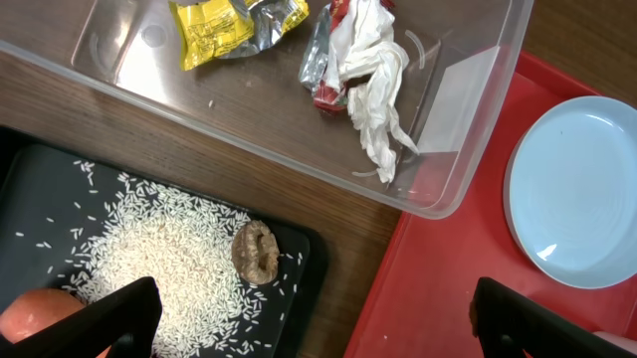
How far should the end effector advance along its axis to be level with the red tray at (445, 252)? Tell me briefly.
17.5 centimetres along the approach axis.

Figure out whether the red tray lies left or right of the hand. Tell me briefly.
Looks like right.

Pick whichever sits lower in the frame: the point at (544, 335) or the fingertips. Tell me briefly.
In the frame, the point at (544, 335) appears lower than the fingertips.

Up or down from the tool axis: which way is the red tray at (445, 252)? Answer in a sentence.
Go down.

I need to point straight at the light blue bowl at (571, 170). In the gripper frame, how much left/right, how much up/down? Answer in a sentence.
Shift 25.9 centimetres right and 6.3 centimetres down.

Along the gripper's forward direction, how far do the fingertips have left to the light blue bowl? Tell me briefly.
22.8 centimetres.

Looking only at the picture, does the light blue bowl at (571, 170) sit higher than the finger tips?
Yes.

